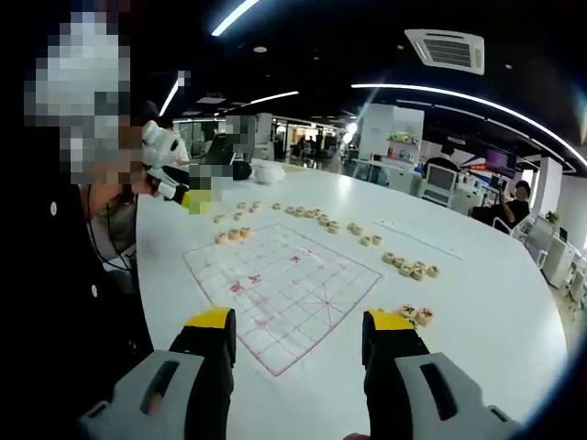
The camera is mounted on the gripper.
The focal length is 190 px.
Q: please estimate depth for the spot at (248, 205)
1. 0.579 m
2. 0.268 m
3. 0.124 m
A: 1
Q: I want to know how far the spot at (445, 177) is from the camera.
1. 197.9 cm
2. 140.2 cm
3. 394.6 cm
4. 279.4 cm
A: 1
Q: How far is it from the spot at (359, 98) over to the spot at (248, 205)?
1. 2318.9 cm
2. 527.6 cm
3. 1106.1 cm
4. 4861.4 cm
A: 2
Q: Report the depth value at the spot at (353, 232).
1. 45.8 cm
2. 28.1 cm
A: 1
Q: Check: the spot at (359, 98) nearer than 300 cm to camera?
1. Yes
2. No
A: 2
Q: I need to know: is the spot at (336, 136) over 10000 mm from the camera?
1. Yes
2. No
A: 2
